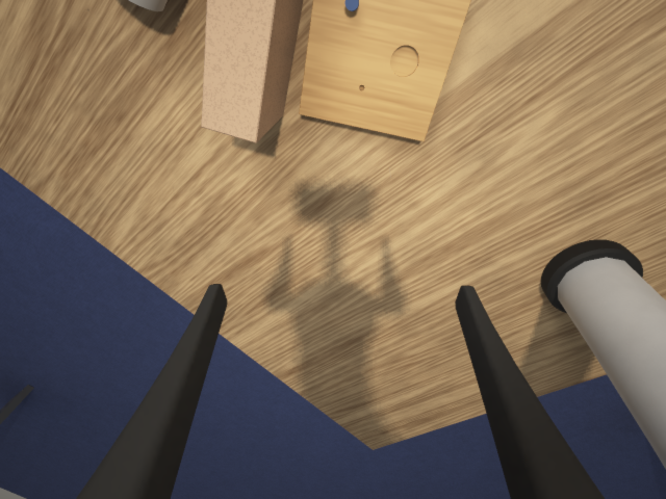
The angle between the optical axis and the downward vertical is 34°.
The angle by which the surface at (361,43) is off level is 0°.
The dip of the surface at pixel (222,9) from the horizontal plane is 0°.
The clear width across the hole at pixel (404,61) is 0.9 in.
